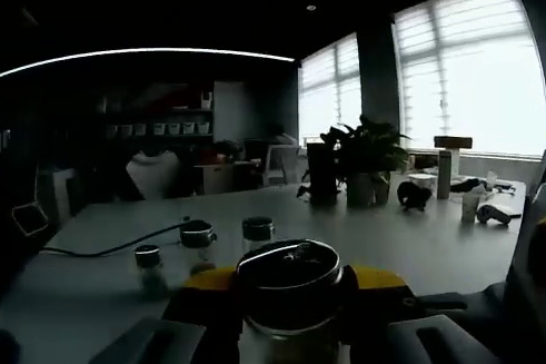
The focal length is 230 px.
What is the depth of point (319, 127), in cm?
384.4
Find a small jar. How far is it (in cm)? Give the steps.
Pixel: (257, 228)
Edge pixels: (242, 234), (273, 234)
Size in pixels = 273 - 242 = 31 px
True size ≈ 4.8 cm
Depth = focal length × true size / size in pixels = 230 × 4.8 / 31 = 35.6 cm
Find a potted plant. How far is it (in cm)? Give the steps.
Pixel: (368, 153)
Edge pixels: (359, 126), (387, 200)
Size in pixels = √((387 - 359)² + (200 - 126)²) = 79 px
True size ≈ 32.8 cm
Depth = focal length × true size / size in pixels = 230 × 32.8 / 79 = 95.5 cm
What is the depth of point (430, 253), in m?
0.446
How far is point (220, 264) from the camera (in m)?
0.442
